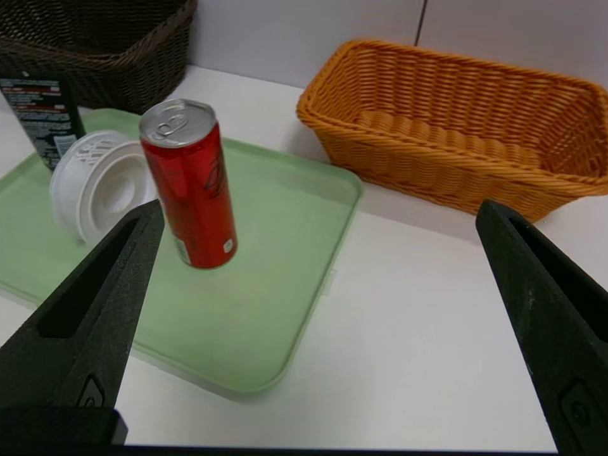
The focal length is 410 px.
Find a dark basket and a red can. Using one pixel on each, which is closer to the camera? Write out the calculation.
Dark basket: pixel (106, 43), depth ≈ 65.7 cm
Red can: pixel (180, 133), depth ≈ 27.9 cm
Depths: 27.9 < 65.7
Answer: red can
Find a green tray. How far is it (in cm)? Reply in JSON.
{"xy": [225, 317], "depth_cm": 35.0}
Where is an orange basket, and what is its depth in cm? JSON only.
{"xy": [461, 130], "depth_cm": 49.9}
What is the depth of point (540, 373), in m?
0.09
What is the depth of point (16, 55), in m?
0.51
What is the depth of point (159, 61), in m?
0.52
